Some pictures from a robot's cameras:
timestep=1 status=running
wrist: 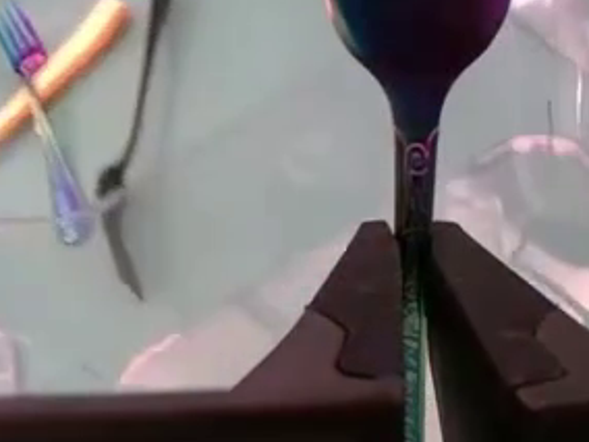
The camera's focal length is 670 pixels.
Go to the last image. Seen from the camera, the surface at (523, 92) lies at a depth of 0.301 m.
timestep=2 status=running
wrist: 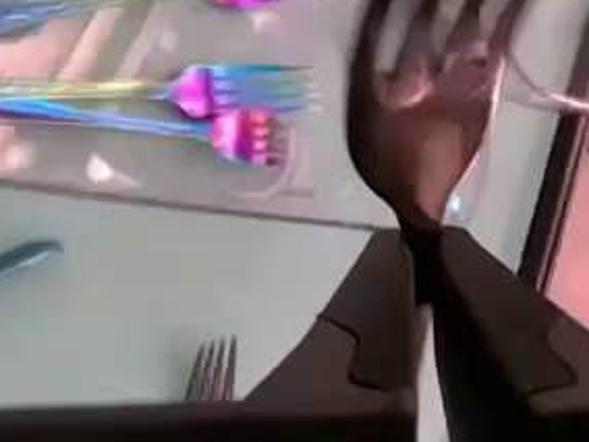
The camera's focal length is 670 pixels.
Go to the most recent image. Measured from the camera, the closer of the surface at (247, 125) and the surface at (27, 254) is the surface at (27, 254).
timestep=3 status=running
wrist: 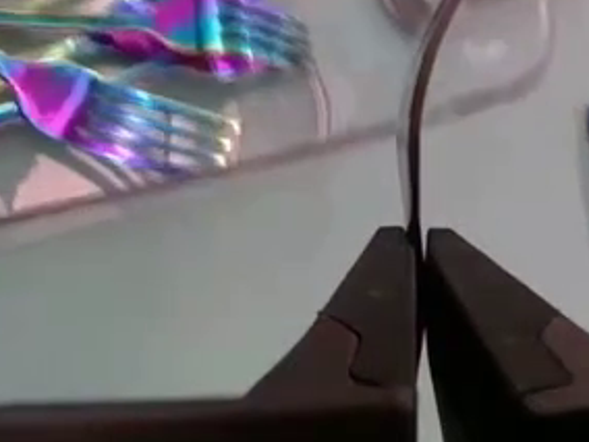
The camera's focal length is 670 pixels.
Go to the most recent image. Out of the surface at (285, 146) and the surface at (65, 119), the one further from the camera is the surface at (285, 146).
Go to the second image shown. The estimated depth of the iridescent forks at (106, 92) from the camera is 0.281 m.
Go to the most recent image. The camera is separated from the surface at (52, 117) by 0.216 m.
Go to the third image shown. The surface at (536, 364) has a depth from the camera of 0.063 m.
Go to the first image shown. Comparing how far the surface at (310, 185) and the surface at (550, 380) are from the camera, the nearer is the surface at (550, 380).
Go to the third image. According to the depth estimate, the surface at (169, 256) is 0.229 m from the camera.
